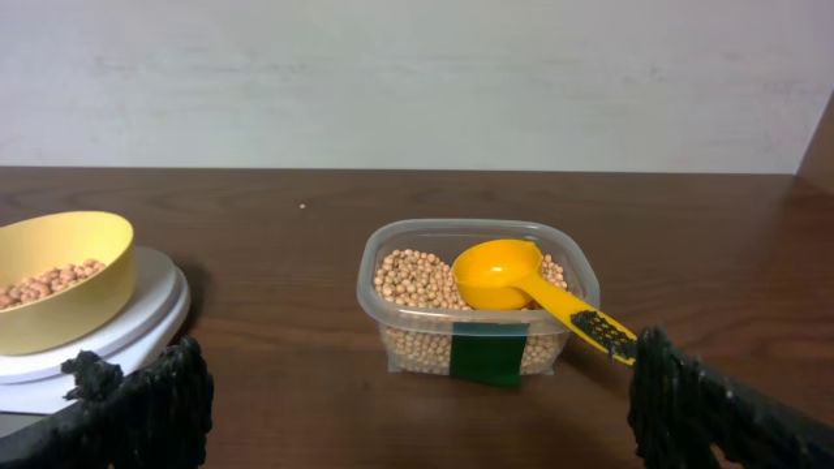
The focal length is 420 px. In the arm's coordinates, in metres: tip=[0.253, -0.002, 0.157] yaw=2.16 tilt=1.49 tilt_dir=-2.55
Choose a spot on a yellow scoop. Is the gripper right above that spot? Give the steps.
Yellow scoop: at (497, 269)
Where the gripper would land: below the image
Error right in the image: about 0.055 m
Error up in the image: about 0.180 m
Image right, in the arm's axes = (cos(yaw), sin(yaw)) = (cos(2.16), sin(2.16)) = (-0.556, 0.831)
Image up, in the arm's axes = (-sin(yaw), cos(yaw)) = (-0.831, -0.556)
Move = error right * image right + error up * image up = 0.055 * (-0.556, 0.831) + 0.180 * (-0.831, -0.556) = (-0.180, -0.054) m
New position = tip + move = (0.253, -0.002) + (-0.180, -0.054) = (0.073, -0.056) m
Distance to move = sqrt((-0.180)^2 + (-0.054)^2) = 0.188 m
Lined up (within 0.02 m)? 0.188 >= 0.02, so no
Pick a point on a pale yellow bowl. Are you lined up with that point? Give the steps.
Pale yellow bowl: at (56, 240)
Where the gripper would land: below the image
Error right in the image: about -0.281 m
Error up in the image: about 0.214 m
Image right, in the arm's axes = (cos(yaw), sin(yaw)) = (cos(2.16), sin(2.16)) = (-0.556, 0.831)
Image up, in the arm's axes = (-sin(yaw), cos(yaw)) = (-0.831, -0.556)
Move = error right * image right + error up * image up = -0.281 * (-0.556, 0.831) + 0.214 * (-0.831, -0.556) = (-0.022, -0.352) m
New position = tip + move = (0.253, -0.002) + (-0.022, -0.352) = (0.231, -0.354) m
Distance to move = sqrt((-0.022)^2 + (-0.352)^2) = 0.353 m
Lined up (within 0.02 m)? 0.353 >= 0.02, so no
